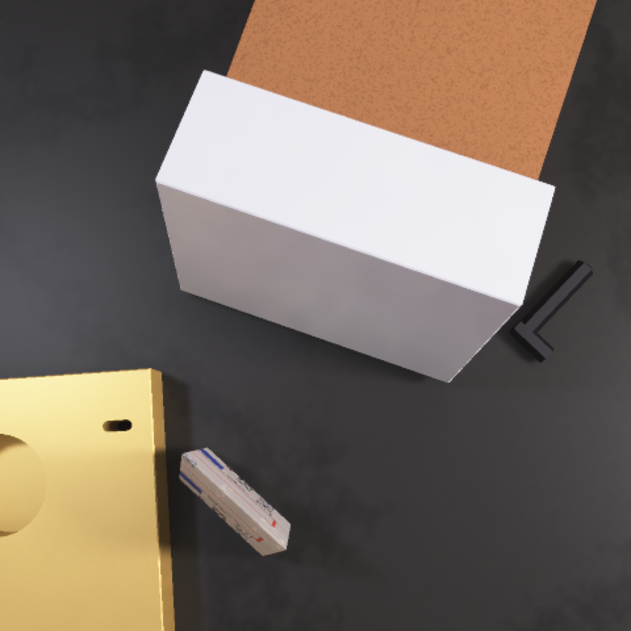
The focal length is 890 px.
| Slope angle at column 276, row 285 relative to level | 79° |
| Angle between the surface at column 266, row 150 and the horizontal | 11° |
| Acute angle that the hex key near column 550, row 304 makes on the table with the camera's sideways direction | 46° |
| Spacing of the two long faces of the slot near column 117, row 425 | 4mm |
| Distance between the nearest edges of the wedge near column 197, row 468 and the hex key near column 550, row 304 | 115mm |
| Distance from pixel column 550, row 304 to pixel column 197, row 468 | 158mm |
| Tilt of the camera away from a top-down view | 7° |
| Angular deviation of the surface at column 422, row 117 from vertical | 90° |
